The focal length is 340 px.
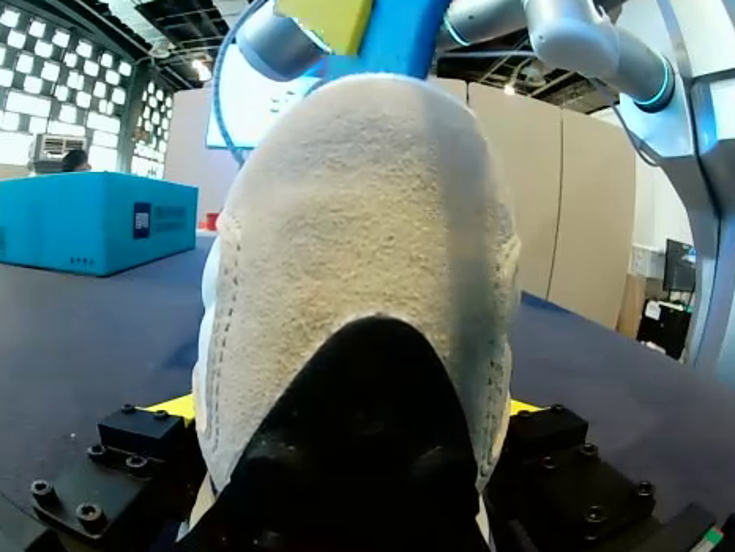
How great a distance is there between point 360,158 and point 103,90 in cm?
677.4

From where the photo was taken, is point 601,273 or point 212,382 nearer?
point 212,382

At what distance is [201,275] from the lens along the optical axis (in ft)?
1.405

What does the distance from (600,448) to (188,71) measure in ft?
23.244

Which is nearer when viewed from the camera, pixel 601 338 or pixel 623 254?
pixel 601 338

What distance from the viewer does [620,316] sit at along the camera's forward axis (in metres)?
2.279

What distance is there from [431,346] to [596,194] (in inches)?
112.79

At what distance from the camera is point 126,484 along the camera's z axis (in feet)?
0.138

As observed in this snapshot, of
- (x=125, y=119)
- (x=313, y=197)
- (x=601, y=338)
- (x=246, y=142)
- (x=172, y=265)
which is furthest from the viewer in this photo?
(x=125, y=119)

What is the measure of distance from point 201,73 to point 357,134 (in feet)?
22.401

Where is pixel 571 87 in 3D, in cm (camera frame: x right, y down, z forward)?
(313.8, -277.3, 373.2)

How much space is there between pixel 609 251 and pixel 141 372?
3007mm

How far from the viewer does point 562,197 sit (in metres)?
2.168

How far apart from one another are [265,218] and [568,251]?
8.858ft

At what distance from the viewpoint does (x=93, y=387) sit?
12.6cm

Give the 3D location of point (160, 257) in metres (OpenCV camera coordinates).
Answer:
(-0.362, -0.030, 0.503)

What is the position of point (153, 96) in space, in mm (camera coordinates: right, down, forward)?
(-4045, -3425, 4736)

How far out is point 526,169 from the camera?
2127 millimetres

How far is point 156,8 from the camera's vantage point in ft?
10.102

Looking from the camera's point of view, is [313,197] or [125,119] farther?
[125,119]

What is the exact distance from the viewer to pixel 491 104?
203.1 cm

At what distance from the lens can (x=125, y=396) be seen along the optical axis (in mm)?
129

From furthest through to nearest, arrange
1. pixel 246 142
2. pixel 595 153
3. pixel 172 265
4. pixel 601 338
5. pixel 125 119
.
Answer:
pixel 125 119 → pixel 595 153 → pixel 246 142 → pixel 172 265 → pixel 601 338
